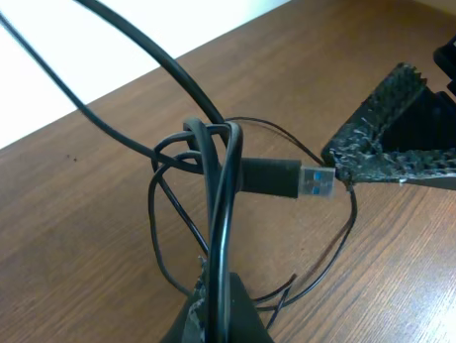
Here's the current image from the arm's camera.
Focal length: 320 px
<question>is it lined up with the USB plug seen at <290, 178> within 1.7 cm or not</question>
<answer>No.</answer>
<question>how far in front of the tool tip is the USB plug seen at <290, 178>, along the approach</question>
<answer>Around 4 cm to go.</answer>
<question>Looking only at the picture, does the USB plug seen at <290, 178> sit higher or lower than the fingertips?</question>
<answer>In the picture, the USB plug seen at <290, 178> appears higher than the fingertips.</answer>
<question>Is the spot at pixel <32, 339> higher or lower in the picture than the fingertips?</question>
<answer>The spot at pixel <32, 339> is lower in the picture.</answer>
